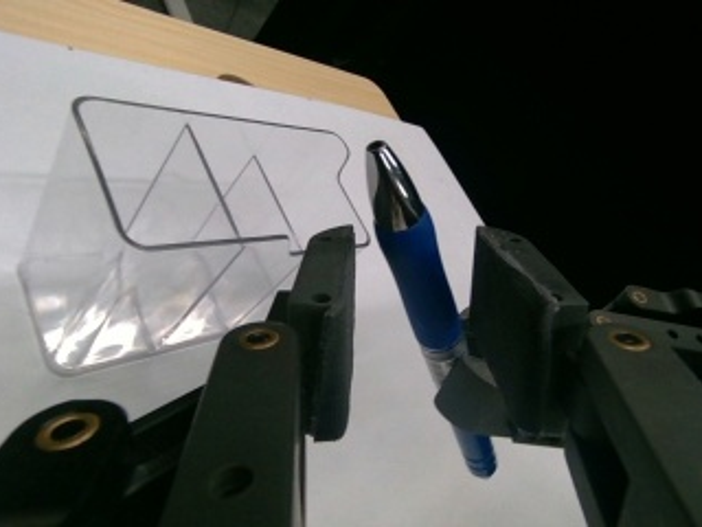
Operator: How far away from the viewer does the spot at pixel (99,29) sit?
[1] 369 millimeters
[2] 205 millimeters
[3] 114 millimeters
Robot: [1] 369 millimeters
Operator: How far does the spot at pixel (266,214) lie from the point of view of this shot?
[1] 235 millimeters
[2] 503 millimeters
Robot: [1] 235 millimeters
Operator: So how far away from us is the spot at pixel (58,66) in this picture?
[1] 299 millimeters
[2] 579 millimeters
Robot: [1] 299 millimeters
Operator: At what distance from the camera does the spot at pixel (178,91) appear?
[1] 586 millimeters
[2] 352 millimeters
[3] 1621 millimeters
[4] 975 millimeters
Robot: [2] 352 millimeters
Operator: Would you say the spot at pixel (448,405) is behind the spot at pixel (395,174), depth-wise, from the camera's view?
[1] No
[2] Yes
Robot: [2] Yes
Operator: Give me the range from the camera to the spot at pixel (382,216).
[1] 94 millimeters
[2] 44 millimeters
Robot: [1] 94 millimeters
